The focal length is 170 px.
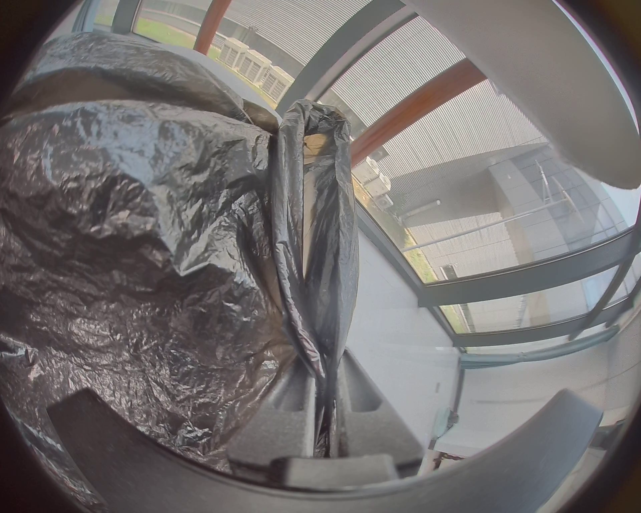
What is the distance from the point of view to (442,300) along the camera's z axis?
1.113 m

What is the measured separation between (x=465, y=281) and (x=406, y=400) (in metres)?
0.986

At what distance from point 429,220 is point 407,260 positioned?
0.373 m

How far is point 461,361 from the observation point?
6.791 feet

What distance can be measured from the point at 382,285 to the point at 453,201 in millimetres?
610

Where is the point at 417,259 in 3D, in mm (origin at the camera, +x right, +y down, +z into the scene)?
(659, 11, 1082)

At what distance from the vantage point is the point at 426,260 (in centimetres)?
106.0

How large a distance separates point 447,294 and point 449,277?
12.8 centimetres

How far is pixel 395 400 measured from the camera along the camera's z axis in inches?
35.35

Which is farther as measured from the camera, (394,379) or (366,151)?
(394,379)

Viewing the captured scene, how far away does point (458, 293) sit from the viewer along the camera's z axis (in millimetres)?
1039

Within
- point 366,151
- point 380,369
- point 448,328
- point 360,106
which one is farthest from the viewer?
point 448,328

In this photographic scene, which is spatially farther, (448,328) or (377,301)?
(448,328)

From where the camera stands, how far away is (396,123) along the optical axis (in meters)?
0.154

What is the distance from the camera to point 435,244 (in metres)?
0.933

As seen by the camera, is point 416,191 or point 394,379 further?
point 394,379

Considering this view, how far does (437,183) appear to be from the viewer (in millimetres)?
664

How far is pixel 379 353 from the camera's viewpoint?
2.895ft

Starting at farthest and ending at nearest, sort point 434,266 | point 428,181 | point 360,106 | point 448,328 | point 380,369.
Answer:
point 448,328 > point 434,266 > point 380,369 > point 428,181 > point 360,106

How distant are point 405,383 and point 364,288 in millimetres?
833

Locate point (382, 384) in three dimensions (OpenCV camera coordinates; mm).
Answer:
(371, 744, 846)

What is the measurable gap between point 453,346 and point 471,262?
1756 millimetres

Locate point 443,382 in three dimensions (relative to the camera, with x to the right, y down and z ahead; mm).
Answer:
(1484, 1500, 1526)
